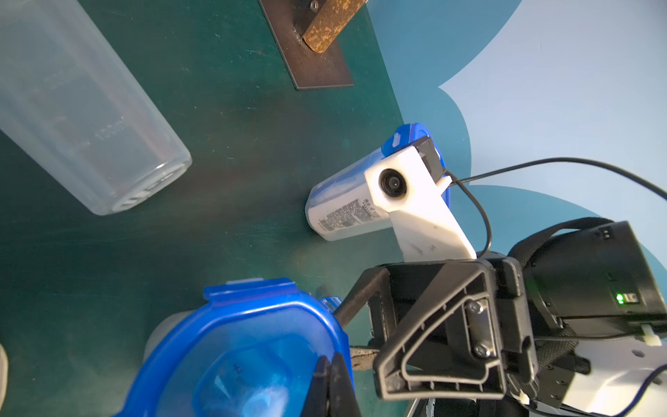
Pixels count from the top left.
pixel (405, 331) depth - 0.112m.
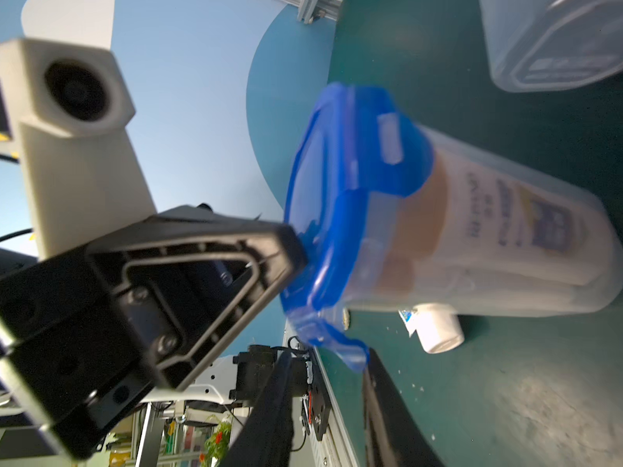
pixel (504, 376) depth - 0.165m.
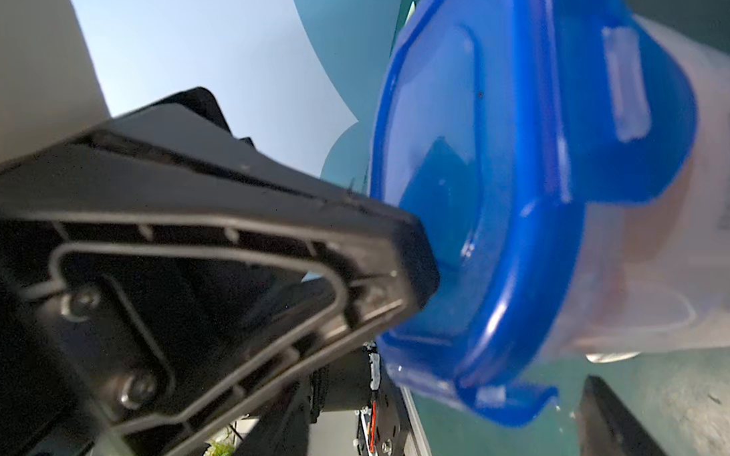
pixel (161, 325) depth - 0.109m.
